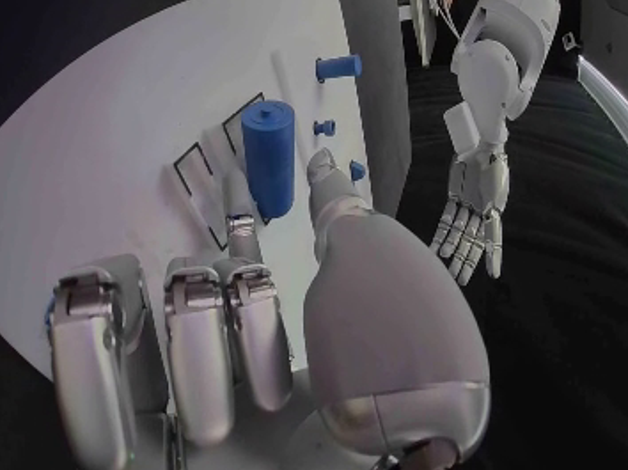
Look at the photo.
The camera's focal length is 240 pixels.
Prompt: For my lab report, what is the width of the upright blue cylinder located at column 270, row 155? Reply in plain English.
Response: It measures about 3.0 centimetres.

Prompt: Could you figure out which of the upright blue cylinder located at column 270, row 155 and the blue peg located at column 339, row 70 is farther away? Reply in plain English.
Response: The blue peg lies farther out.

